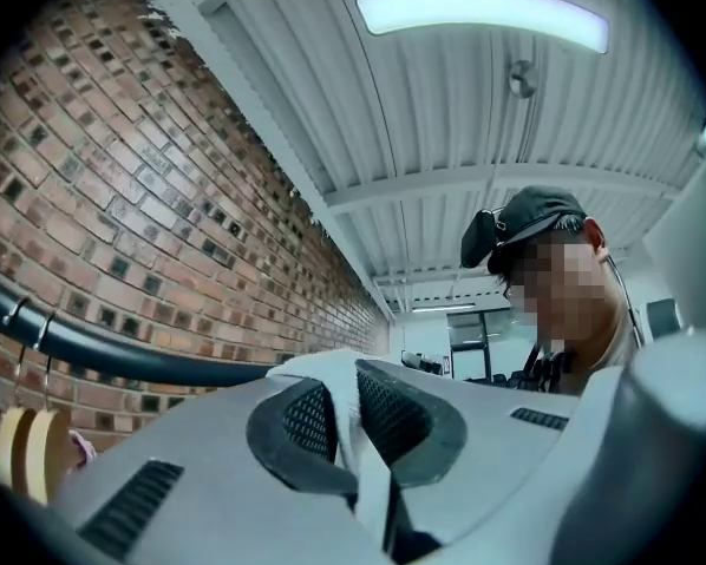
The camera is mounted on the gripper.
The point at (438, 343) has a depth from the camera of 371 cm.
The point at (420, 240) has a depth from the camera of 213 cm.
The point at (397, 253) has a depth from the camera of 243 cm.
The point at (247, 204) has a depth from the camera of 63 cm.
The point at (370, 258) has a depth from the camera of 261 cm.
